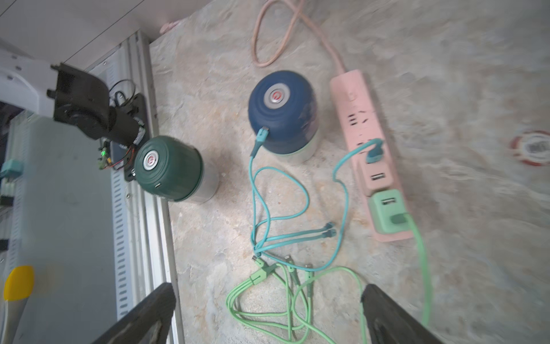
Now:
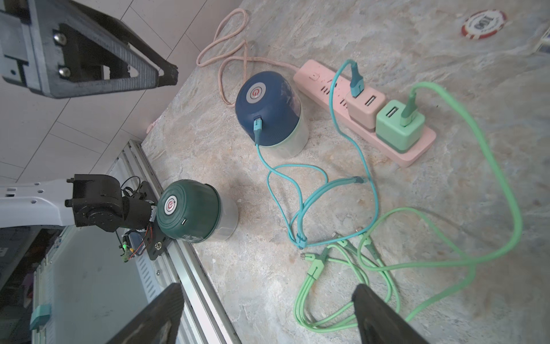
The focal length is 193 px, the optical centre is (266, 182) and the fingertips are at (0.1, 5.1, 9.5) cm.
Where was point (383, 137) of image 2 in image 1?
[371, 210]
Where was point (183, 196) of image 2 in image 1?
[165, 159]
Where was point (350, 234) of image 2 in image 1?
[299, 266]
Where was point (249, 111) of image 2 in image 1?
[261, 113]
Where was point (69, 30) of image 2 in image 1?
out of view
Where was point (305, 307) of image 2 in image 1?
[237, 297]
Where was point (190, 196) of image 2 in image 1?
[171, 163]
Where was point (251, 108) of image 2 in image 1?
[264, 112]
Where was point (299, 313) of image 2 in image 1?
[230, 299]
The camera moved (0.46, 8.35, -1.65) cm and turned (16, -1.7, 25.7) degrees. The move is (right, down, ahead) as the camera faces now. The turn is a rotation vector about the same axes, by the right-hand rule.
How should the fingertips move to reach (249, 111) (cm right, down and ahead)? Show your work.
Same point in image 1: (261, 113)
Lens distortion: small
Without the rotation = (261, 113) rotated by (-16, 1.7, -25.7) degrees = (250, 175)
Parallax in y = 175 - 111 = 64 px
Pixels from centre = 175 - 182 = -7 px
Depth = (focal length * move down - pixels from centre * move ahead) / parallax = (193 * 8.35 - (-7) * (-1.65)) / 64 = (1611.55 - 11.55) / 64 = 1600 / 64 = 25.0 cm
Right of the camera: about -2.3 cm
Down from the camera: about -8.5 cm
From the fingertips = (right, down, depth) - fingertips = (-2.3, -8.5, 25.0) - (0.1, 5.1, 9.5) = (-2.4, -13.6, 15.5) cm
Between the fingers? no
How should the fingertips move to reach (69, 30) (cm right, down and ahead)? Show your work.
Same point in image 1: out of view, so can't triangulate
Depth by eye: about 15.3 cm
Right of the camera: about -15.6 cm
Down from the camera: about -11.3 cm
From the fingertips = (right, down, depth) - fingertips = (-15.6, -11.3, 15.3) - (0.1, 5.1, 9.5) = (-15.7, -16.4, 5.8) cm
Between the fingers? no
